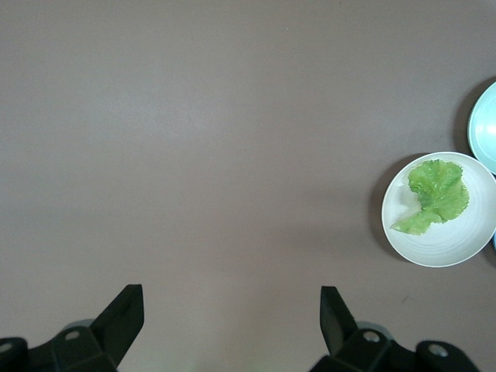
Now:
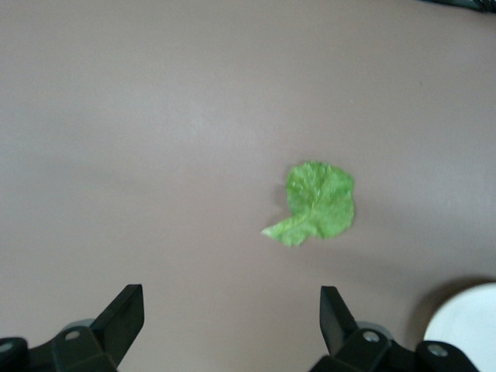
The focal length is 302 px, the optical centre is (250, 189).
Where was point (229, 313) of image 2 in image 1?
[221, 234]
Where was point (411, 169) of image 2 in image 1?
[347, 76]
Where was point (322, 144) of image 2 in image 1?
[270, 69]
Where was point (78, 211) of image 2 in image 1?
[65, 176]
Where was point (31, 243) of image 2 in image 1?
[26, 217]
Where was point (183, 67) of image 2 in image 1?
[134, 23]
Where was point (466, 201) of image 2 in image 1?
[395, 94]
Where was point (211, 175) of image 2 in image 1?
[181, 116]
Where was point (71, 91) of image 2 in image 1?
[32, 64]
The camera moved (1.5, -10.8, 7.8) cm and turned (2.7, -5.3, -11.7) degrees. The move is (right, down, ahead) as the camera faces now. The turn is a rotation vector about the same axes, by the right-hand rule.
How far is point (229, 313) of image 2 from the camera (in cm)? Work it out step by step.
Same point in image 1: (221, 234)
Lens distortion: small
Corrected for the turn = (221, 234) rotated by (-2.7, 5.3, 11.7) degrees = (239, 244)
Disparity in y = 244 − 313 = -69 px
Pixels from centre = 244 − 189 = 55 px
Depth = (focal length × move down − pixels from centre × move ahead) / disparity = (302 × (-10.8) − 55 × 7.8) / (-69) = (-3261.6 − 429) / (-69) = -3690.6 / (-69) = 53.5 cm
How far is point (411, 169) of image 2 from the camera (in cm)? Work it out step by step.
Same point in image 1: (347, 76)
Lens distortion: small
Corrected for the turn = (347, 76) rotated by (-2.7, 5.3, 11.7) degrees = (397, 113)
Disparity in y = 113 − 169 = -56 px
Pixels from centre = 113 − 189 = -76 px
Depth = (focal length × move down − pixels from centre × move ahead) / disparity = (302 × (-10.8) − (-76) × 7.8) / (-56) = (-3261.6 − (-592.8)) / (-56) = -2668.8 / (-56) = 47.7 cm
